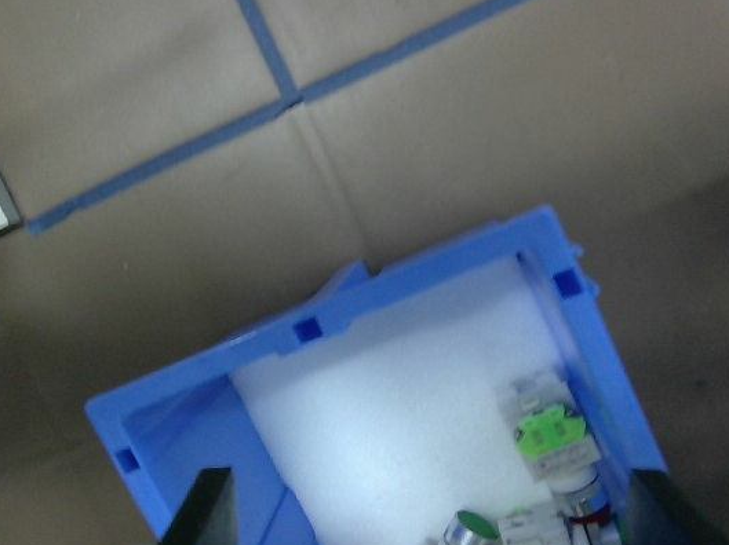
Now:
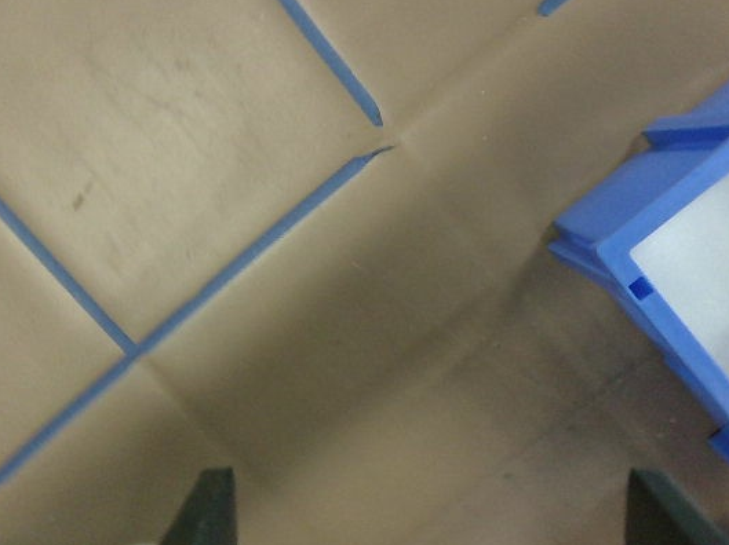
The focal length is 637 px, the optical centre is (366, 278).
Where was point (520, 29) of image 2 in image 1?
out of view
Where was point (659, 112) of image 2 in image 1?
out of view
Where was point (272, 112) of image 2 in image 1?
out of view
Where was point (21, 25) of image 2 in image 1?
out of view
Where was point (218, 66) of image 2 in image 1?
out of view
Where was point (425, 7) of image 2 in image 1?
out of view
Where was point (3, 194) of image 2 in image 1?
out of view
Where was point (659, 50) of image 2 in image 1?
out of view
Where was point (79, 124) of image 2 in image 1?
out of view
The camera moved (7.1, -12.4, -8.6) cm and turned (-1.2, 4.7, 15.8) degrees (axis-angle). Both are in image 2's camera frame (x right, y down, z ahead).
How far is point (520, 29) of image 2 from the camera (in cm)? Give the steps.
In image 1: out of view, so can't triangulate
Estimated depth ≈ 41.4 cm
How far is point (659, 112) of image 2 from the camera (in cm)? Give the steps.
In image 1: out of view, so can't triangulate
Estimated depth ≈ 42.3 cm
